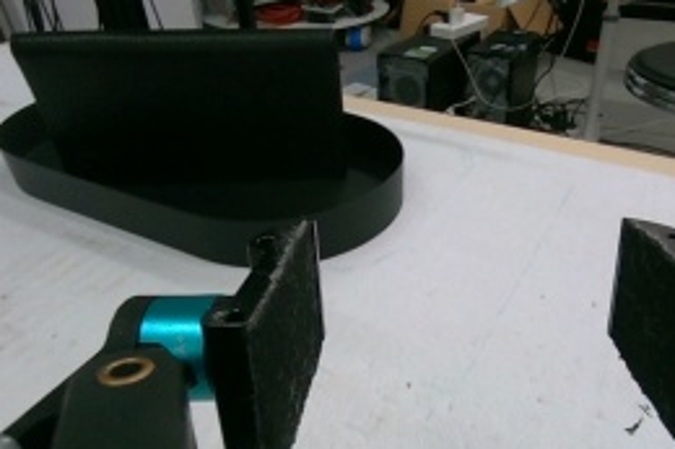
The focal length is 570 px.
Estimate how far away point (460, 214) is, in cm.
35.1
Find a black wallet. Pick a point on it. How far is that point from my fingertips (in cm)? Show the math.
Where the fingertips would meet: pixel (467, 325), depth ≈ 11.2 cm
Black wallet: pixel (198, 105), depth ≈ 34.7 cm
Ahead = object depth - fingertip depth = 34.7 - 11.2 = 23.5 cm
Right of the fingertips ≈ -14.7 cm
Down from the fingertips ≈ -12.2 cm
Distance = √(ahead² + right² + down²) = √(23.5² + (-14.7)² + (-12.2)²) = 30.3 cm
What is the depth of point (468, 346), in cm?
25.9
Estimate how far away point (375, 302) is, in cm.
28.3
